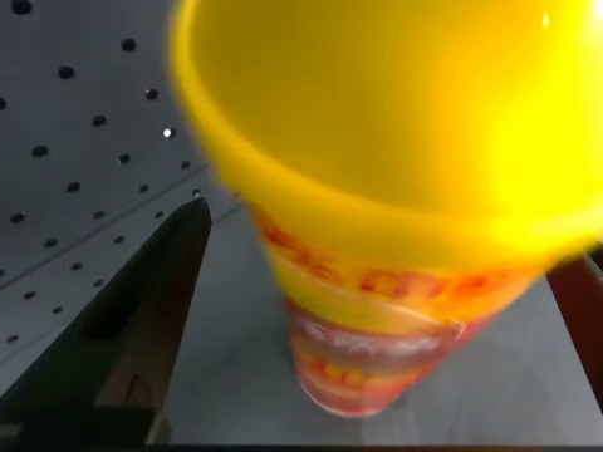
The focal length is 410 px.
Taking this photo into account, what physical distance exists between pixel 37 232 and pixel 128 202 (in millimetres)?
44

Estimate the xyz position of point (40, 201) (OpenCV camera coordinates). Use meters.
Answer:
(-0.121, -0.011, 0.204)

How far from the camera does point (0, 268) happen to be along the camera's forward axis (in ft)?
0.70

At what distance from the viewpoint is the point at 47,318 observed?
9.80 inches

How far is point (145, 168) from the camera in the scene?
0.23 metres

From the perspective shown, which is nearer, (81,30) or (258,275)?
(81,30)

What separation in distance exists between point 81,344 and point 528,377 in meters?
0.22

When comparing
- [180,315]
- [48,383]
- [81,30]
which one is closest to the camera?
[48,383]

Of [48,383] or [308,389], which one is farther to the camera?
[308,389]

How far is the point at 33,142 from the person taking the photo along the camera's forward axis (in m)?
0.18

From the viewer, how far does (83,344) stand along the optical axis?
3.02 inches

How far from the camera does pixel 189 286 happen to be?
0.11 metres

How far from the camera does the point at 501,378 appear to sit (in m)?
0.21

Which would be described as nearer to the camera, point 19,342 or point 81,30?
point 81,30

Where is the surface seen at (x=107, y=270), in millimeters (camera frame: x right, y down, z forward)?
(-114, 27, 255)

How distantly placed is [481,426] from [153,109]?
22.9 centimetres

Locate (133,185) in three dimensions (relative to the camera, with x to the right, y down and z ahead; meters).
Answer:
(-0.089, -0.022, 0.230)

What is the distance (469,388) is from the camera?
20.9 cm

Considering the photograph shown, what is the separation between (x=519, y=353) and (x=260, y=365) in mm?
144

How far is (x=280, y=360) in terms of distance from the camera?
227 millimetres

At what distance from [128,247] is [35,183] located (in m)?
0.07

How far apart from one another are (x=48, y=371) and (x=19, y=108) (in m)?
0.14

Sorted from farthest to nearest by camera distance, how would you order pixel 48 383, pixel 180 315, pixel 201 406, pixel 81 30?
1. pixel 201 406
2. pixel 81 30
3. pixel 180 315
4. pixel 48 383
